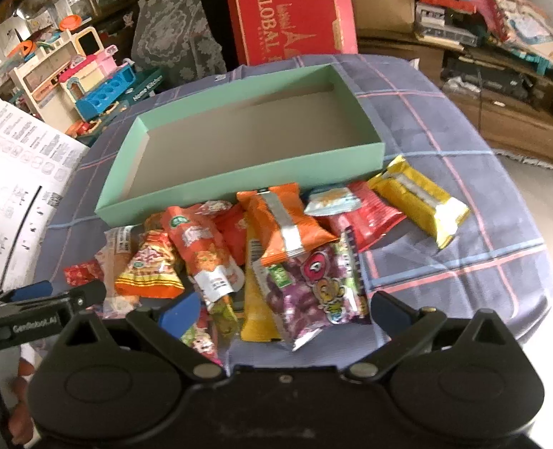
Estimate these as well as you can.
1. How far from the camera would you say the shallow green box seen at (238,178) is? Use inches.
11.2in.
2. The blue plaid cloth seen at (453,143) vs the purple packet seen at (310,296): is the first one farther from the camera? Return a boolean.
True
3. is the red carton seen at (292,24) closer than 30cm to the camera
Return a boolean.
False
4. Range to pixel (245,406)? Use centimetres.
4.4cm.
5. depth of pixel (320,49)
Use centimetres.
59.6cm.
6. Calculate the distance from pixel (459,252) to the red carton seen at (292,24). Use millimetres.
674mm.
